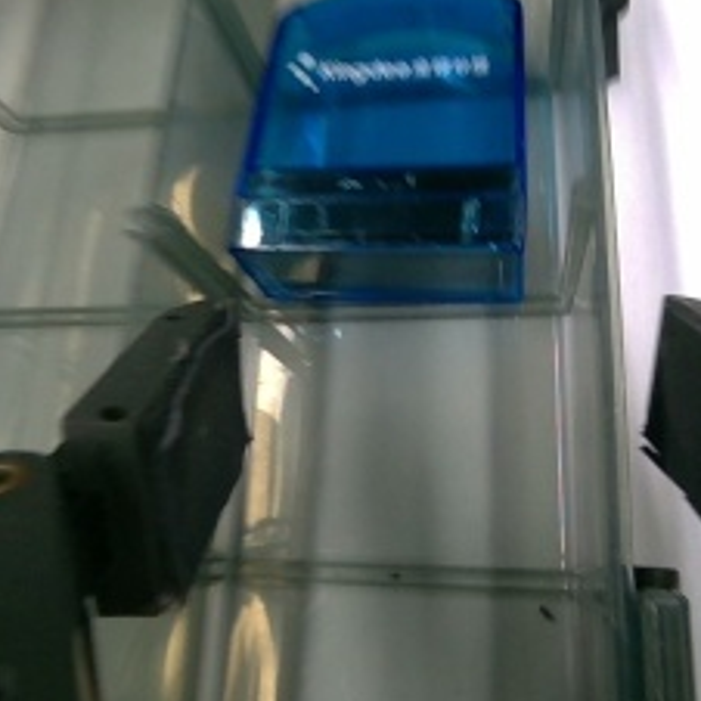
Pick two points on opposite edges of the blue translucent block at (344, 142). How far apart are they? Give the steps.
Physical size ≈ 4.8 cm
Edge pixels: (249, 142), (522, 142)
Size in pixels = 522 − 249 = 273 px
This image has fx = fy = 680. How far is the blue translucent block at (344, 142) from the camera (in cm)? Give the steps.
Distance = focal length × physical size ÷ size in pixels = 680 × 4.8 ÷ 273 = 12.0 cm
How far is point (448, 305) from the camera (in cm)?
13.0
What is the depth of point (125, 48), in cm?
16.4
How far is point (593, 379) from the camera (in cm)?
12.0
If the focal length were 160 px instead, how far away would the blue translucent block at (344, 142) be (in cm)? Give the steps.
Distance = focal length × physical size ÷ size in pixels = 160 × 4.8 ÷ 273 = 2.8 cm
